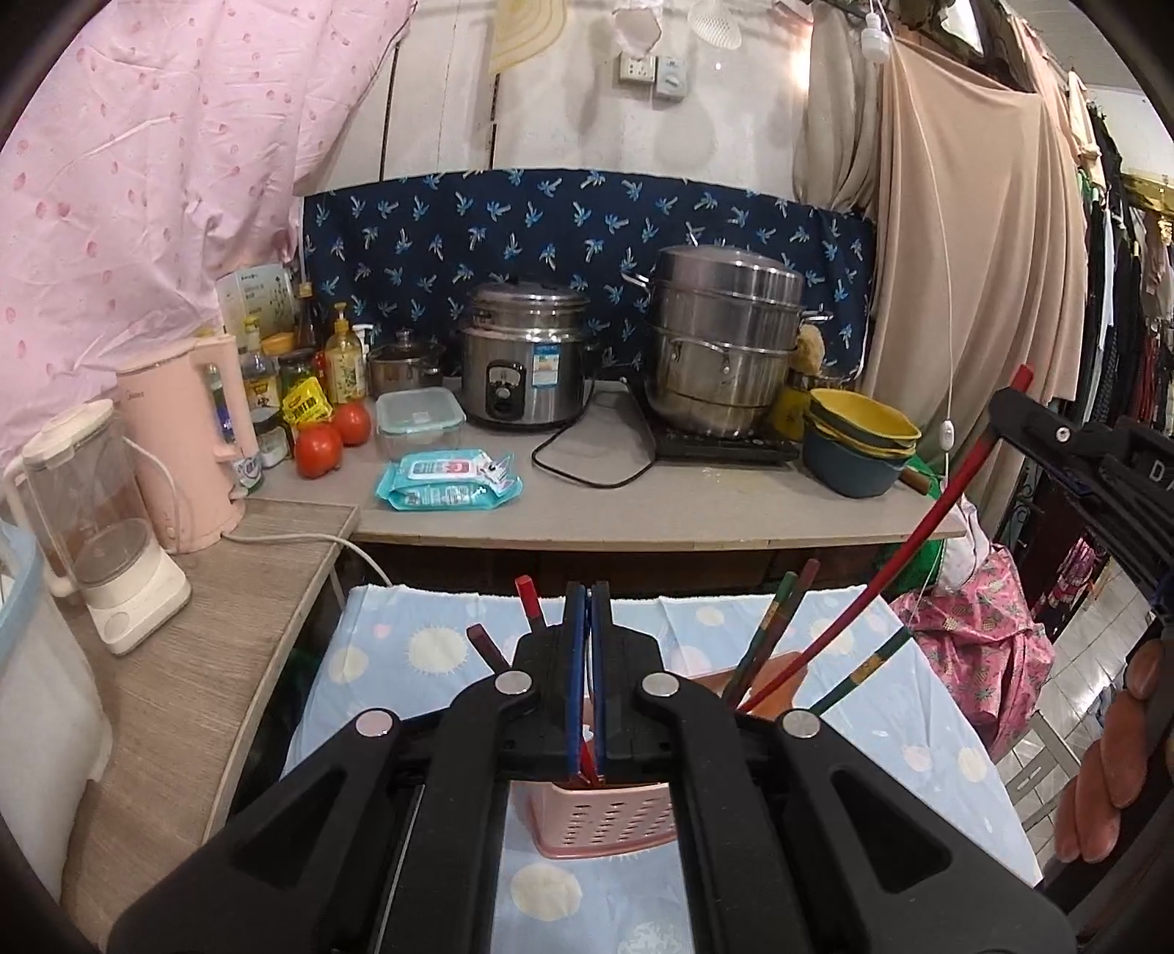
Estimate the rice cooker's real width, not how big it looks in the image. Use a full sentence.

The true width of the rice cooker is 22.1 centimetres.

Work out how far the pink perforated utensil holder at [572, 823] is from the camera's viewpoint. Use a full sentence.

Relative to the camera, the pink perforated utensil holder at [572, 823] sits at a depth of 20.5 centimetres.

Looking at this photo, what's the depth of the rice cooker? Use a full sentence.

In this image, the depth of the rice cooker is roughly 74.2 centimetres.

